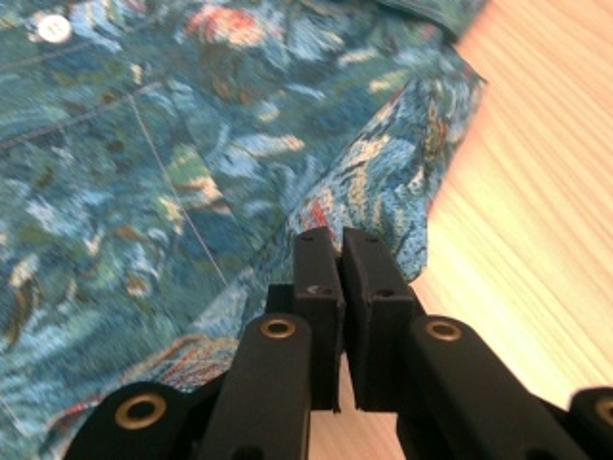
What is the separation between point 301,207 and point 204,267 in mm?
43

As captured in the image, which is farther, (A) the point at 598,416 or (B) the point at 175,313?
(B) the point at 175,313

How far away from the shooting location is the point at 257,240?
15.6cm

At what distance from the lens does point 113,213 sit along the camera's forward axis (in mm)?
151

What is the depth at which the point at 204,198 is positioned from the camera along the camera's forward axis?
6.22 inches

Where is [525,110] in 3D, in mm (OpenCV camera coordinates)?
(105, -58, 203)

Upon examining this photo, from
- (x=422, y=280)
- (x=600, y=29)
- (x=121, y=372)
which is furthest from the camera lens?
(x=600, y=29)

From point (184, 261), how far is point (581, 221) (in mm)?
170

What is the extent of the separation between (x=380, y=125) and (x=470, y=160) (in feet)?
0.163

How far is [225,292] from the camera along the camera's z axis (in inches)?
5.84

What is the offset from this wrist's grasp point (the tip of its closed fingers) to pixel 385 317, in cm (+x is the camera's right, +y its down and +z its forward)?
(1.0, 0.7, -3.6)

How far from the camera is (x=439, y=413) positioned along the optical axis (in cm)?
5.8

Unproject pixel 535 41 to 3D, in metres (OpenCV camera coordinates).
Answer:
(0.118, -0.098, 0.218)

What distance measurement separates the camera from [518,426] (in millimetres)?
51

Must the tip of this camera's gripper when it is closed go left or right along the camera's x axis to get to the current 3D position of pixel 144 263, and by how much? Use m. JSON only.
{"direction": "left", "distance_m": 0.063}

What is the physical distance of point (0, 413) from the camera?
0.125 meters

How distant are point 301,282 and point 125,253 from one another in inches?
3.56

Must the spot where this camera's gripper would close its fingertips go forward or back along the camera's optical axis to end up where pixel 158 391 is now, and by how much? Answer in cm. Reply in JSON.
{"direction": "back", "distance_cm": 5.3}

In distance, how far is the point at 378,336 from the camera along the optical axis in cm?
7.7

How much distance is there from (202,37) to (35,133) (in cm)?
7.9

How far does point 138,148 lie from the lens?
16.1cm

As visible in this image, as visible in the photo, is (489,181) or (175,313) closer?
(175,313)

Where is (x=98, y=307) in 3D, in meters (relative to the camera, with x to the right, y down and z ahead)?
(-0.071, 0.027, 0.139)

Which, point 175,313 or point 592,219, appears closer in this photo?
point 175,313

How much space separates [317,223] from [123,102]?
0.094m

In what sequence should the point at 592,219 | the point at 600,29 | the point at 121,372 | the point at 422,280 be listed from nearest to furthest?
the point at 121,372 → the point at 422,280 → the point at 592,219 → the point at 600,29

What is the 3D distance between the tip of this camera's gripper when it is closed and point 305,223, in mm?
43
